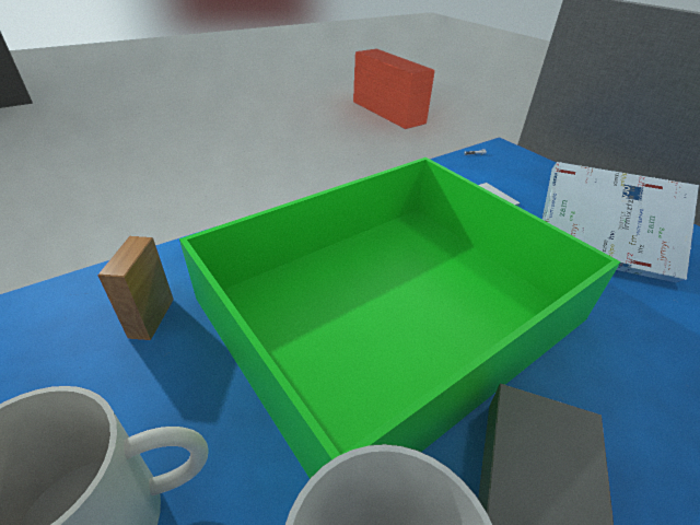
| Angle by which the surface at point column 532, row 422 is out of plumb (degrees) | 90 |
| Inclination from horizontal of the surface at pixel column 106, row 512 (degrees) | 90 |
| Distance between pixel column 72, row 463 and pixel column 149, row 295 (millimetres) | 130 |
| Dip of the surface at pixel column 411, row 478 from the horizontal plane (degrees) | 82 |
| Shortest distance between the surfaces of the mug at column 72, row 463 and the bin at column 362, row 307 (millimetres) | 48 |
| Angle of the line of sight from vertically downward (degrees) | 50 |
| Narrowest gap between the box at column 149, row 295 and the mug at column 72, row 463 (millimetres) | 101 |
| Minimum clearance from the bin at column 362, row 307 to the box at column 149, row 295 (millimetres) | 21 |
